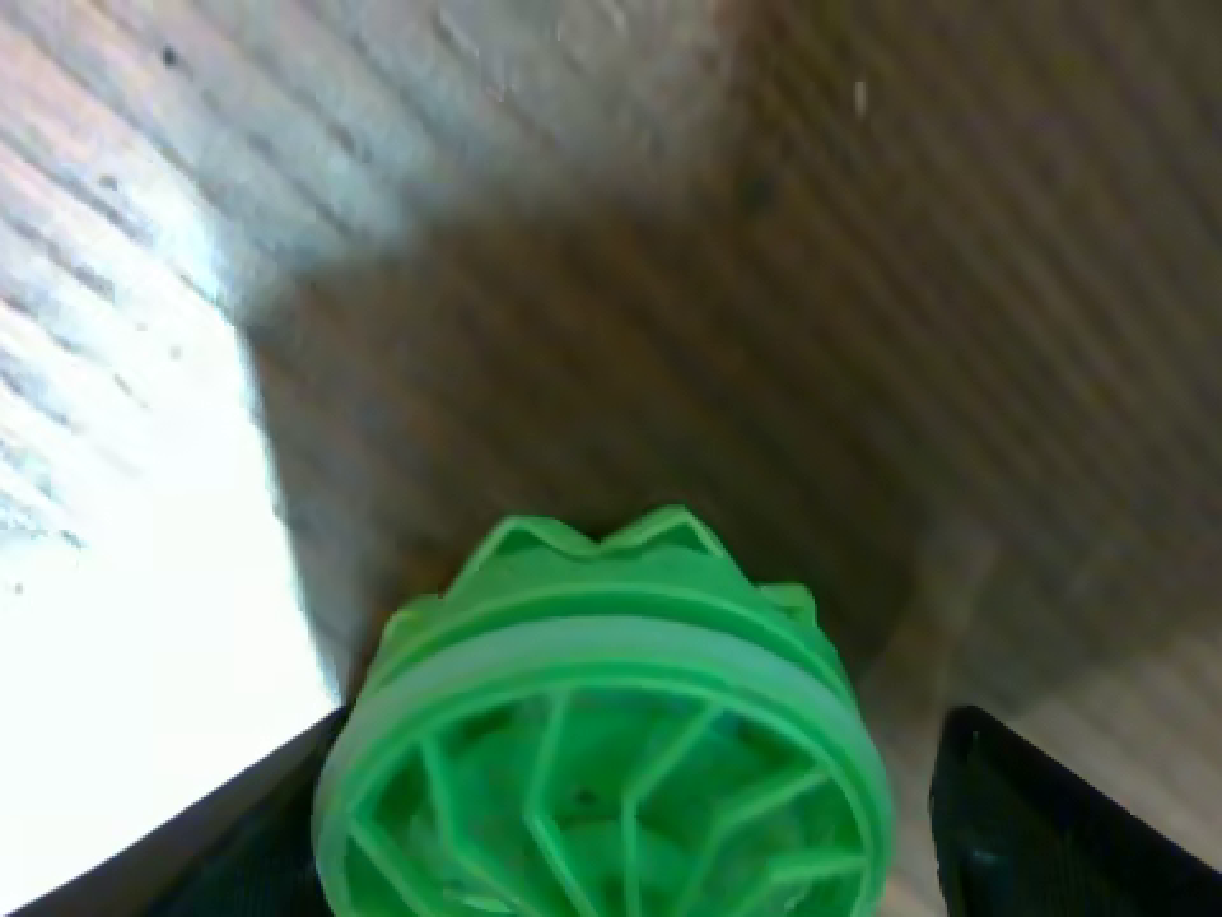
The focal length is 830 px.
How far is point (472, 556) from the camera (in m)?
0.082
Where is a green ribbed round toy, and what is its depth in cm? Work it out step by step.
Pixel: (594, 689)
Endpoints: (355, 711), (859, 711)
Apparent size = 859 - 355 = 504 px
Physical size ≈ 4.2 cm
Depth = focal length × physical size / apparent size = 830 × 4.2 / 504 = 6.9 cm
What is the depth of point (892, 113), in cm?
6.8
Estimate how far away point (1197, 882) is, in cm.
5.9
